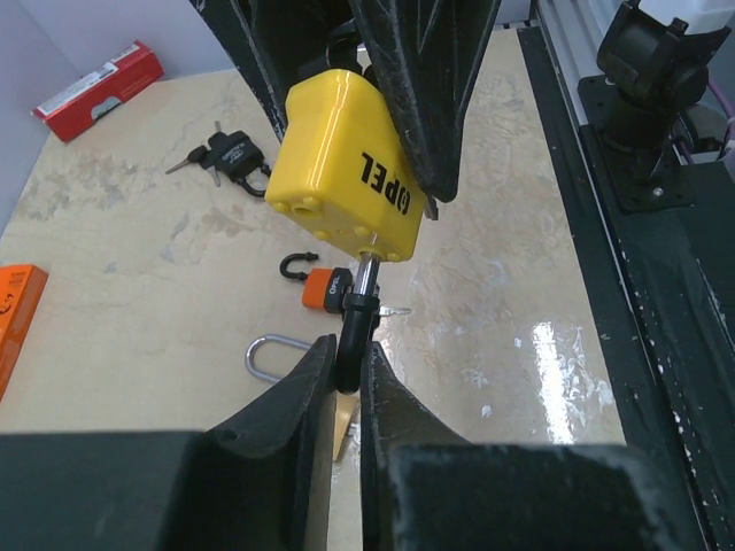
Estimate the depth separation of the key at (396, 311) relative to the yellow padlock at (350, 167). Give it in meters. Return JSON. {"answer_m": 0.331}
So how far away from us is the surface at (94, 512) in this picture, in meters? Return JSON. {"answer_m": 0.030}
Estimate the distance between the camera and the surface at (712, 257). Give it in meters. Return JSON. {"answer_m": 0.412}
